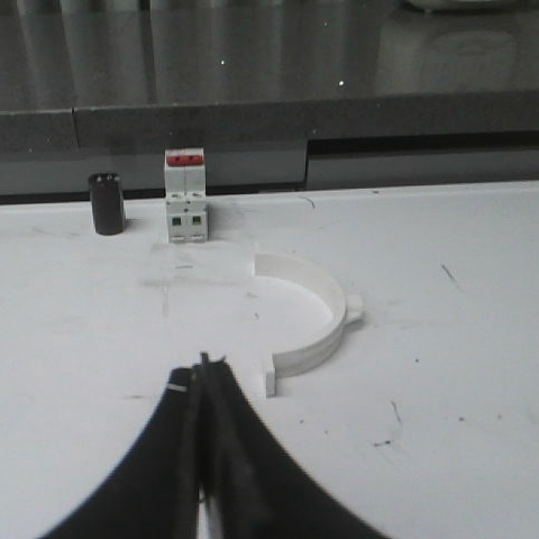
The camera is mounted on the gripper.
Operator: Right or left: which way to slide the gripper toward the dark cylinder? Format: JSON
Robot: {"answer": "left"}
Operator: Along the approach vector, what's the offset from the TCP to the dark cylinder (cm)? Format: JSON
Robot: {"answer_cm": 37.8}
